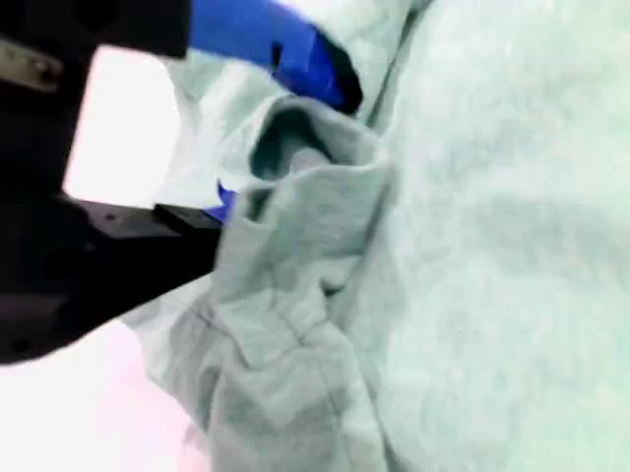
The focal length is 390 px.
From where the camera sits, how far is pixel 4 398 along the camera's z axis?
175mm
